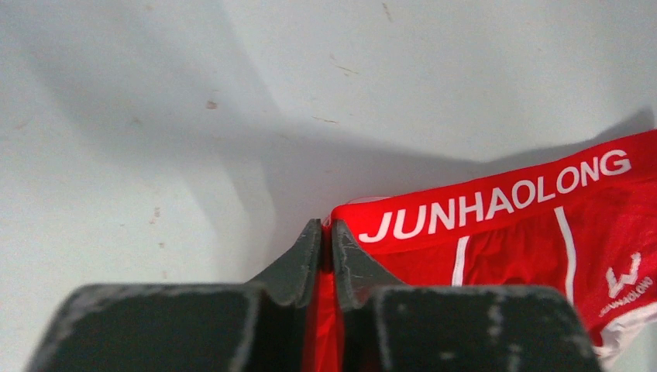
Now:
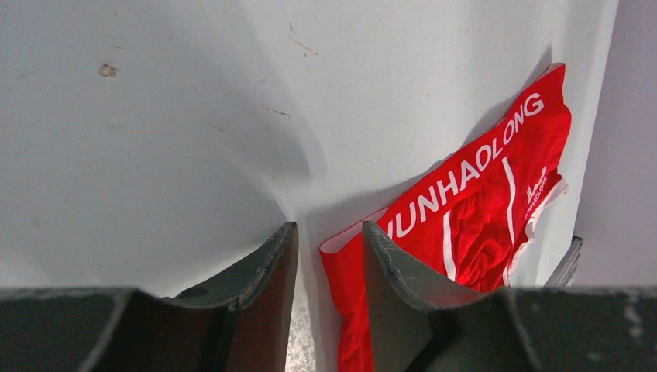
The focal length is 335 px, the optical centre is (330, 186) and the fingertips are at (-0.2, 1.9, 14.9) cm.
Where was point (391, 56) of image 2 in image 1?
[428, 70]
